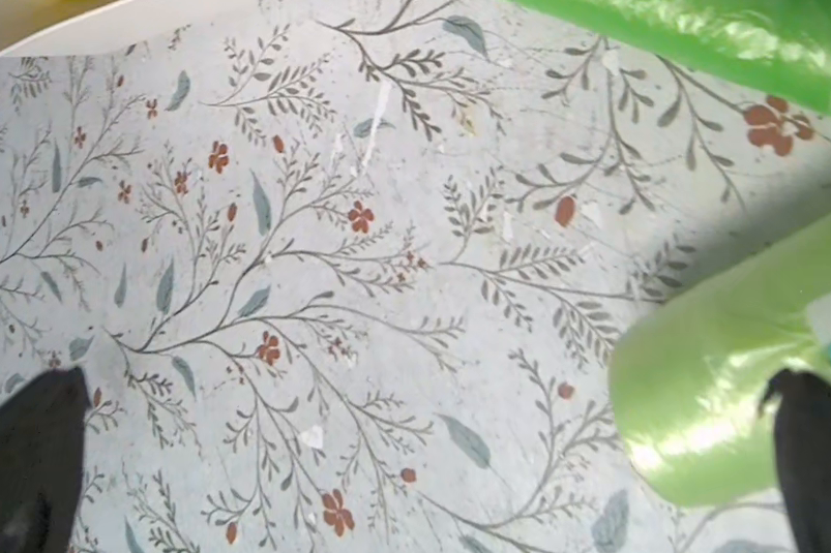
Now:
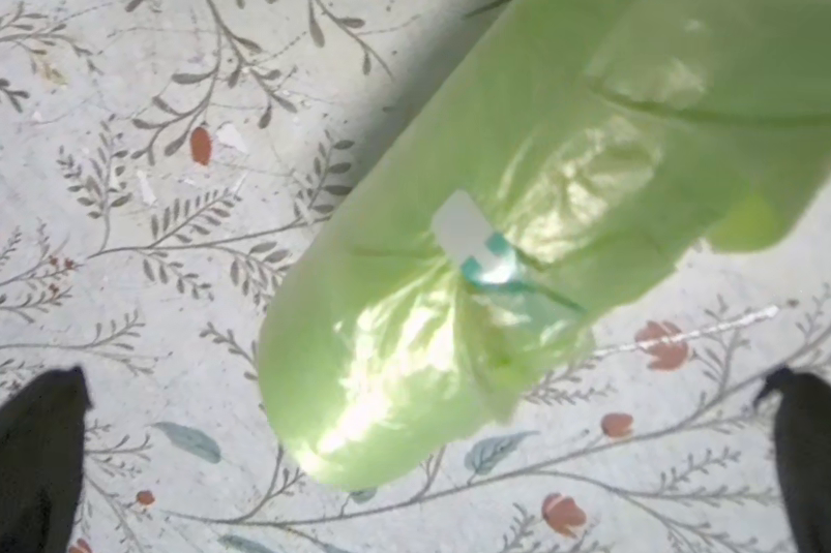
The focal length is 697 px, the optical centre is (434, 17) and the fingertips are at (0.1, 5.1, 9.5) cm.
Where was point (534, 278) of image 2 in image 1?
out of view
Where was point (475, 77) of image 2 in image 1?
out of view
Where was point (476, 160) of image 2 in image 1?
out of view
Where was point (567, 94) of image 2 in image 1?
out of view
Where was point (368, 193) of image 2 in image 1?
[736, 280]
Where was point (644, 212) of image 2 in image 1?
out of view
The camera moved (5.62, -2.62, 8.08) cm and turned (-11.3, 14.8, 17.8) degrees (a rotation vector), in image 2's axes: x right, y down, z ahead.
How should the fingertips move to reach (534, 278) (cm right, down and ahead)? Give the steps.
Match in image 1: out of view, so can't triangulate
Depth by eye ≈ 11.5 cm
Right of the camera ≈ 1.6 cm
Down from the camera ≈ 4.0 cm
From the fingertips = (right, down, depth) - fingertips = (1.6, 4.0, 11.5) - (0.1, 5.1, 9.5) = (1.5, -1.1, 2.0) cm
Would the fingertips close on that exact spot? no
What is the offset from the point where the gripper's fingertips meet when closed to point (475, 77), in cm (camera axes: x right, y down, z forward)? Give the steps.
Match in image 1: out of view, so can't triangulate
Depth by eye ≈ 12.8 cm
Right of the camera = (x - centre x) * depth / focal length = (475 - 434) * 12.8 / 697 = 0.8 cm
Down from the camera = (y - centre y) * depth / focal length = (77 - 17) * 12.8 / 697 = 1.1 cm
From the fingertips = (right, down, depth) - fingertips = (0.8, 1.1, 12.8) - (0.1, 5.1, 9.5) = (0.7, -4.0, 3.3) cm
Would the fingertips close on that exact spot? no
